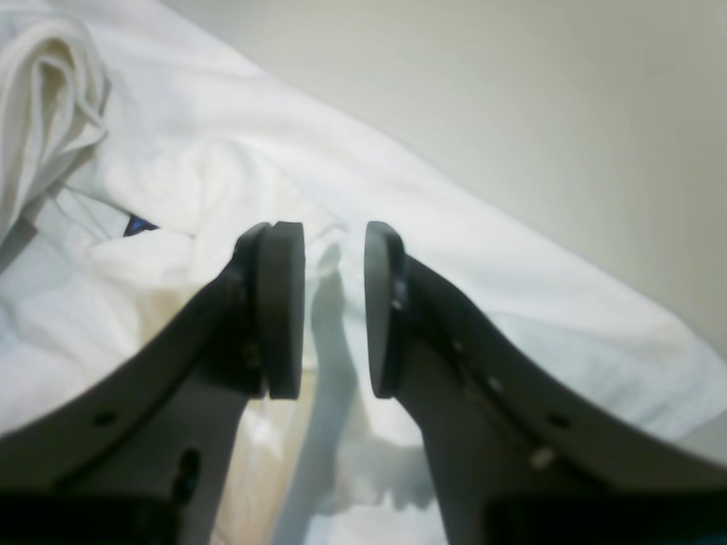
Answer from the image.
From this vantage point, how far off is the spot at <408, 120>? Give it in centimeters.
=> Around 19.6 cm.
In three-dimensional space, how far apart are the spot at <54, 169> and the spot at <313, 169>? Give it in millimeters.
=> Around 104 mm.
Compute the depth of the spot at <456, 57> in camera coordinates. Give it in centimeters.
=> Around 20.0 cm.
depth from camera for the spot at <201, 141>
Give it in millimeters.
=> Around 174 mm.
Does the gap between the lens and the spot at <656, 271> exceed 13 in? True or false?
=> False.
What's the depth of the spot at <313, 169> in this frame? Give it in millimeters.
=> Around 182 mm.
